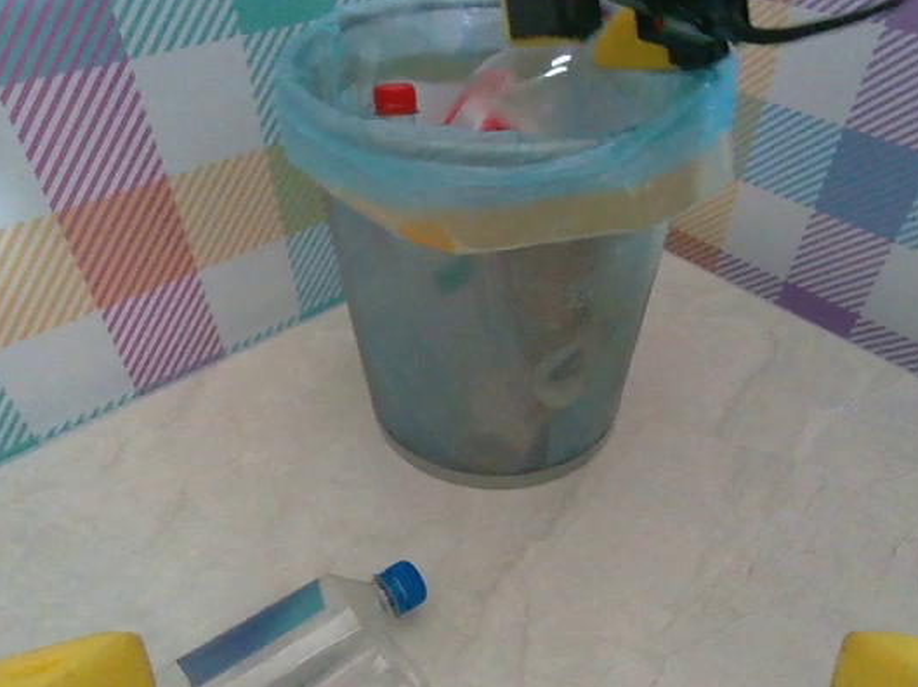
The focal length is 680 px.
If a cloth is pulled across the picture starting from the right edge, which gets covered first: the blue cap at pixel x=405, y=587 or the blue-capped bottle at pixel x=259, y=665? The blue cap
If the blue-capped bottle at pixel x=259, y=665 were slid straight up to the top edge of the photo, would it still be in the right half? No
